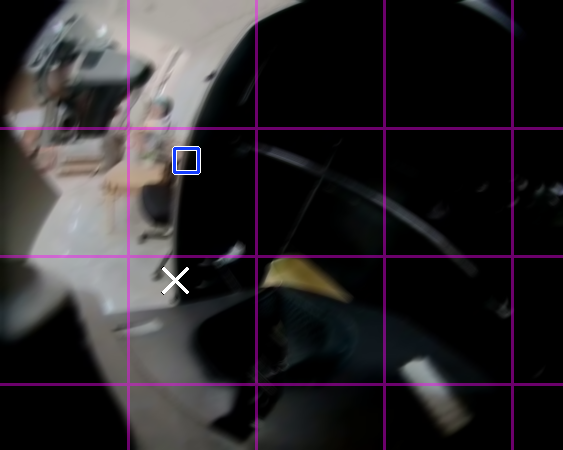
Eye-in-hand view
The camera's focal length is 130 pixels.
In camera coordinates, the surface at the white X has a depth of 17.4 centimeters.
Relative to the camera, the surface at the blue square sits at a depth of 11.6 centimeters.
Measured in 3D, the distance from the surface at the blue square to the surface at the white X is 18.7 centimeters.
